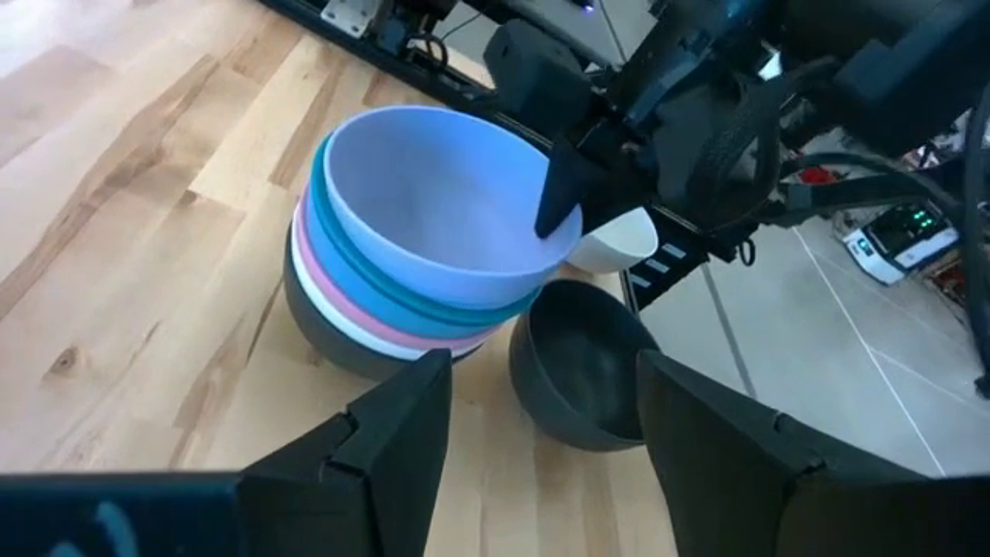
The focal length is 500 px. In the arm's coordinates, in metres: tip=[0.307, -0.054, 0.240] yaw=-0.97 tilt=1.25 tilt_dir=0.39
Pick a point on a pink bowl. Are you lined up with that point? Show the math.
Pink bowl: at (365, 322)
Spot straight below the gripper: below the image
Error right in the image ≈ -0.014 m
Error up in the image ≈ 0.114 m
Image right, in the arm's axes = (cos(yaw), sin(yaw)) = (cos(-0.97), sin(-0.97)) = (0.565, -0.825)
Image up, in the arm's axes = (-sin(yaw), cos(yaw)) = (0.825, 0.565)
Move = error right × image right + error up × image up = -0.014 × (0.565, -0.825) + 0.114 × (0.825, 0.565) = (0.086, 0.076) m
New position = tip + move = (0.307, -0.054) + (0.086, 0.076) = (0.393, 0.022) m
Length of the move = √(0.086² + 0.076²) = 0.115 m
Lined up (within 0.02 m)? 0.115 ≥ 0.02, so no
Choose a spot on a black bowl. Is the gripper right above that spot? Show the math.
Black bowl: at (348, 355)
Spot straight below the gripper: below the image
Error right in the image ≈ -0.012 m
Error up in the image ≈ 0.117 m
Image right, in the arm's axes = (cos(yaw), sin(yaw)) = (cos(-0.97), sin(-0.97)) = (0.565, -0.825)
Image up, in the arm's axes = (-sin(yaw), cos(yaw)) = (0.825, 0.565)
Move = error right × image right + error up × image up = -0.012 × (0.565, -0.825) + 0.117 × (0.825, 0.565) = (0.090, 0.076) m
New position = tip + move = (0.307, -0.054) + (0.090, 0.076) = (0.397, 0.022) m
Length of the move = √(0.090² + 0.076²) = 0.118 m
Lined up (within 0.02 m)? 0.118 ≥ 0.02, so no
